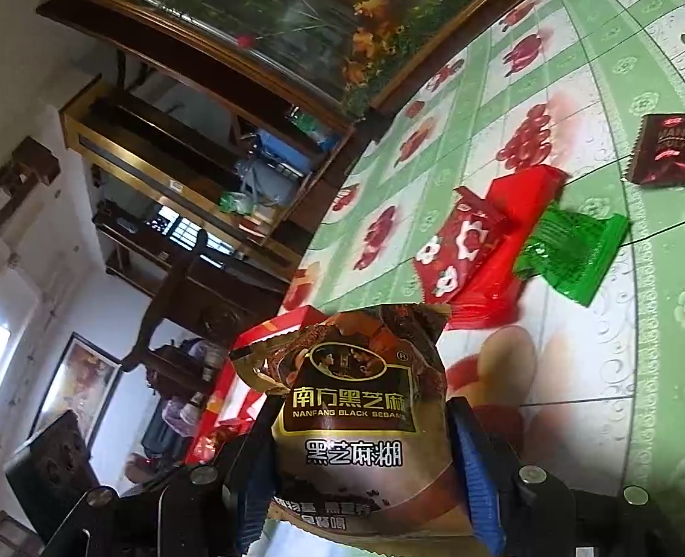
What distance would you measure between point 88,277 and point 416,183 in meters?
5.553

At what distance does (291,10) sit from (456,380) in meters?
1.573

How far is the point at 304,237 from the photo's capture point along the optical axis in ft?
7.912

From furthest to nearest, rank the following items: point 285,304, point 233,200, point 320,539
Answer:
point 233,200 > point 285,304 > point 320,539

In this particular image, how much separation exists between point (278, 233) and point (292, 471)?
231.1cm

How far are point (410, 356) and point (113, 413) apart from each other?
528.2cm

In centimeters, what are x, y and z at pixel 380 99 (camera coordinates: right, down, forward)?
(14.4, -72.8, 138.2)

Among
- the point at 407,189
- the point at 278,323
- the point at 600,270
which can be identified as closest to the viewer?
the point at 600,270

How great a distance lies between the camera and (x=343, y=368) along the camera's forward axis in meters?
0.105

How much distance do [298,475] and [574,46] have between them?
1.231ft

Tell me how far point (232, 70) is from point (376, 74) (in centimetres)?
81.4

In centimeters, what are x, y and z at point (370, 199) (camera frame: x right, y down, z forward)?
(3.9, -11.3, 52.4)

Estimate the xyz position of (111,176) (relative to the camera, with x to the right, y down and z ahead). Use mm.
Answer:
(-2328, -1065, 3129)

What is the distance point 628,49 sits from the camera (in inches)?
6.61

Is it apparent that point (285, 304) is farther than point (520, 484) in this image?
Yes

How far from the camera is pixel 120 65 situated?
8.686 feet

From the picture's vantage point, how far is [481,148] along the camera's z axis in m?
0.298

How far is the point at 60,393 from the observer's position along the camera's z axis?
3.748 m

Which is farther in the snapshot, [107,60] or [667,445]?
[107,60]

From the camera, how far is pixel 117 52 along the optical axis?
2.445m

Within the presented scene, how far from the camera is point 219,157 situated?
7.709 feet

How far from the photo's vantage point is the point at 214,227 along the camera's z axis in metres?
2.501

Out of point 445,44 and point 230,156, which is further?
point 230,156
